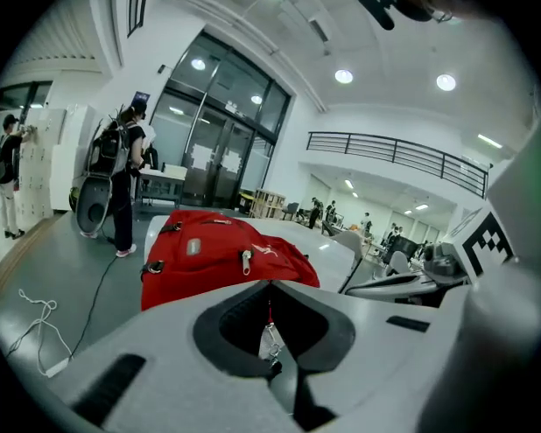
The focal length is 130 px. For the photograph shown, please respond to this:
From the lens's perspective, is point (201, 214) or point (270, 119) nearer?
point (201, 214)

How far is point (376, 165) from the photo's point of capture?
3082 mm

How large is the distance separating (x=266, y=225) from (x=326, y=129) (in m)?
5.044

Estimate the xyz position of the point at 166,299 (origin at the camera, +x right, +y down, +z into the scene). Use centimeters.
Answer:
(-15.0, 12.2, 14.3)

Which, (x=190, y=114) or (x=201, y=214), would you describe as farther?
(x=190, y=114)

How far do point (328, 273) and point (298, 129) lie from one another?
16.220 ft

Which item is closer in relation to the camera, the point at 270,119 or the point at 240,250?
the point at 240,250

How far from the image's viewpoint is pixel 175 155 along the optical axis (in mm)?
2381

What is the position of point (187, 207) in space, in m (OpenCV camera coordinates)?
(-1.946, -0.207, 2.811)

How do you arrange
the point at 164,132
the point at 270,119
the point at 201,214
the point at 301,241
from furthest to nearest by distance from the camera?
1. the point at 270,119
2. the point at 164,132
3. the point at 301,241
4. the point at 201,214

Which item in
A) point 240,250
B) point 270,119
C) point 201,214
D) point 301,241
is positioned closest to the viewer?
point 240,250

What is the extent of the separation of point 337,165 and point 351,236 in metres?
3.202

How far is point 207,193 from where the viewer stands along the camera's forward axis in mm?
3238

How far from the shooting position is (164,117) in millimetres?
1893

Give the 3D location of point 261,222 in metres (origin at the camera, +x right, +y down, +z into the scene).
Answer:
(-0.063, 0.042, 0.900)

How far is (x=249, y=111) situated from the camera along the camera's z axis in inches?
124.56

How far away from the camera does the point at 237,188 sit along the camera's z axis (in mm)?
3793

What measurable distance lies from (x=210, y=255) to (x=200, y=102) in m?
3.627

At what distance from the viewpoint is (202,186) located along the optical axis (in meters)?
3.088

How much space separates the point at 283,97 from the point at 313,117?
1.471 metres

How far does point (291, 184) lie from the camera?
16.131 ft

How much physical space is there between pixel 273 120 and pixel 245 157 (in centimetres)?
170.8

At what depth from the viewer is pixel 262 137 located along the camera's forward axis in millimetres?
3785
